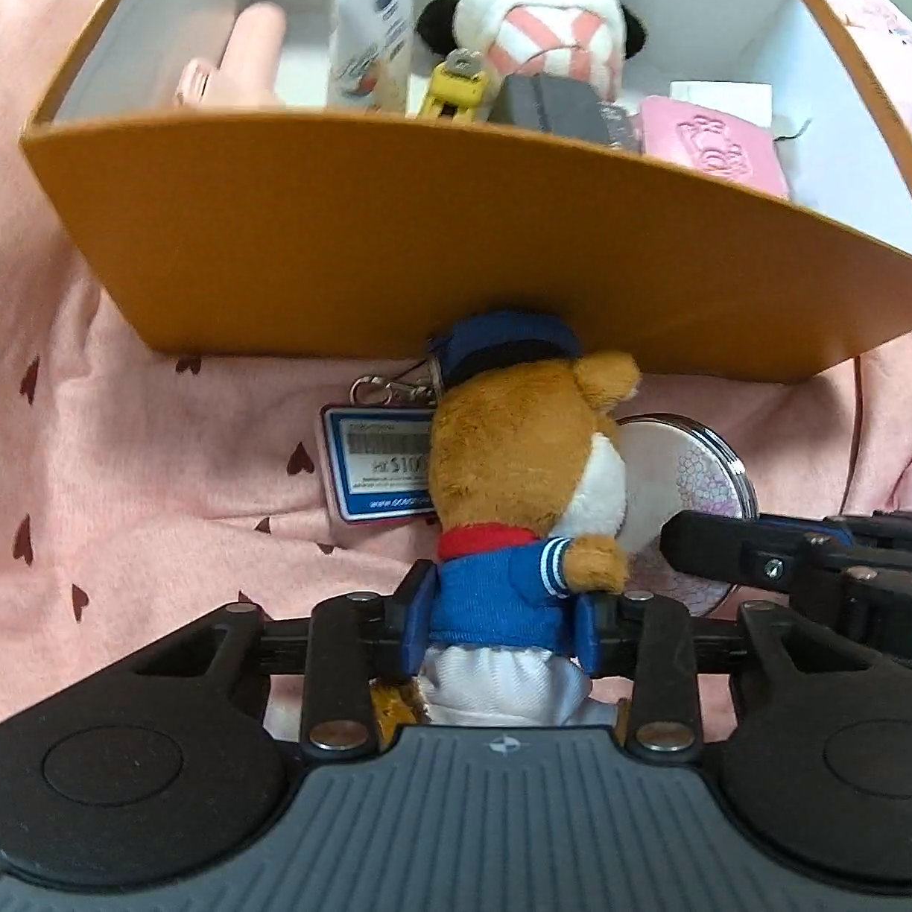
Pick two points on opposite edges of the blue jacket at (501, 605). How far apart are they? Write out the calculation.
Real size ~ 2.1 cm
Edges: (501, 549), (501, 645)
Apparent size = 645 - 549 = 96 px
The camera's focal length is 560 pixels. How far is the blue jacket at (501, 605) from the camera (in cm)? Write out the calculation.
Depth = focal length * real size / apparent size = 560 * 2.1 / 96 = 12.2 cm
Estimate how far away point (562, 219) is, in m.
0.121
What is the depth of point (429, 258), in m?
0.134
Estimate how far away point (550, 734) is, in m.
0.062
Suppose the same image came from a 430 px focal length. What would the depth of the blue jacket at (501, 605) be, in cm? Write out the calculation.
Depth = focal length * real size / apparent size = 430 * 2.1 / 96 = 9.4 cm
